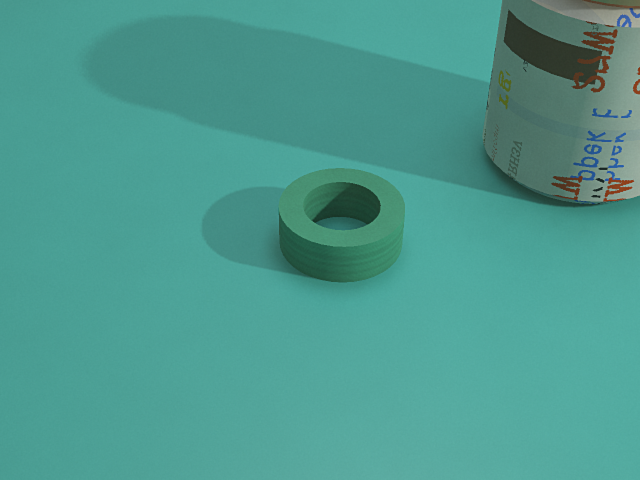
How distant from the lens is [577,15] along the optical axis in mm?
358

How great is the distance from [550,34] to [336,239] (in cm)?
11.8

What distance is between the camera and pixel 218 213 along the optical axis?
0.407 metres

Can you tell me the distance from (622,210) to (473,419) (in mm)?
142

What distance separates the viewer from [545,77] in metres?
0.380

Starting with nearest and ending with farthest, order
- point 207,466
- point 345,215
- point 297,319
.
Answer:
point 207,466 < point 297,319 < point 345,215

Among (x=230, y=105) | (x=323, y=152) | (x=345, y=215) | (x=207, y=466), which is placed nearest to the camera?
(x=207, y=466)

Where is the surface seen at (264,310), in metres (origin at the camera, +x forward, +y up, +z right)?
(0.362, -0.027, -0.022)

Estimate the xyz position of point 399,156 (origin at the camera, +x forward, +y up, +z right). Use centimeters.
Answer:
(44.2, 4.0, 3.8)

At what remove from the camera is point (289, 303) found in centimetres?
36.5

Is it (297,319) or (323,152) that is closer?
(297,319)

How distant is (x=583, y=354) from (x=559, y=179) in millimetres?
90

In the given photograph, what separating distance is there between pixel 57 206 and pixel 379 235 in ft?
0.480

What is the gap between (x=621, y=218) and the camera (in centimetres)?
40.7

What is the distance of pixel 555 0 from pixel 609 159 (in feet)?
0.239

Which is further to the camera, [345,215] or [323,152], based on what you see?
[323,152]

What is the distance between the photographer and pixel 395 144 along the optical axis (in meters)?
0.449

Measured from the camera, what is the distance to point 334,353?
0.345 meters

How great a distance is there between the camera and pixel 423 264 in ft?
1.257

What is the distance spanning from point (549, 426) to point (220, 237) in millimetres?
157

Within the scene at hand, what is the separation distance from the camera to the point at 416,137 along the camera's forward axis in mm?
454

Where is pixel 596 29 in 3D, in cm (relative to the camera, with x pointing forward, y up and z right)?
(35.6, 8.1, 10.6)

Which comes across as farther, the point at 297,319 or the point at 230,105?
the point at 230,105
